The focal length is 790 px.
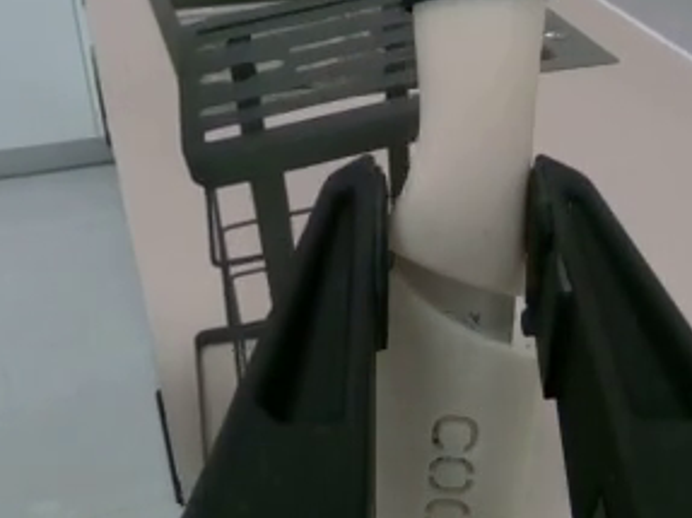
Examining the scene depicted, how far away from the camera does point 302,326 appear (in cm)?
9.2

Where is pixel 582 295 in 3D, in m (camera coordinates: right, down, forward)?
(0.028, 0.004, 0.091)

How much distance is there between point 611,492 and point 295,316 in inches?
1.54

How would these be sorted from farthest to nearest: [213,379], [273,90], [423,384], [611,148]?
[611,148] → [213,379] → [273,90] → [423,384]

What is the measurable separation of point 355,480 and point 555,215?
0.159 ft

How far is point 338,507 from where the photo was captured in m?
0.070

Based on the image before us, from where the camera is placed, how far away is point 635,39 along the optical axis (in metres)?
0.729

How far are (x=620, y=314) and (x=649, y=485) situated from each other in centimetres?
2.6

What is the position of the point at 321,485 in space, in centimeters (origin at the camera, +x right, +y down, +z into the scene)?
(-0.2, 2.0, 7.2)

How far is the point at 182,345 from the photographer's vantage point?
44.4 centimetres

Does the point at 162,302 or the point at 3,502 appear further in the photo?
the point at 3,502

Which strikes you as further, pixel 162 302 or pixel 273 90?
pixel 162 302

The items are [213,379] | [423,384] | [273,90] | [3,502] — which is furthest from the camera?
[3,502]

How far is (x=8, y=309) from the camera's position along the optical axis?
1.514 metres

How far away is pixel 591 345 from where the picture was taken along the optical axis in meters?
0.085

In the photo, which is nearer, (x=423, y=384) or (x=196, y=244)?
(x=423, y=384)

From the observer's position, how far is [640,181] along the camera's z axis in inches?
21.00

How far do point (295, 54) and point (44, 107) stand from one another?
1558 millimetres

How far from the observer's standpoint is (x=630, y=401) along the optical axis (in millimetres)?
81

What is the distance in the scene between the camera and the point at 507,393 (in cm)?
12.1

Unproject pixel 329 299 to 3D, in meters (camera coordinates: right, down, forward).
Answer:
(-0.002, 0.005, 0.096)

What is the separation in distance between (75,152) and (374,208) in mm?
1779

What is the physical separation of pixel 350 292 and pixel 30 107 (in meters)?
1.745
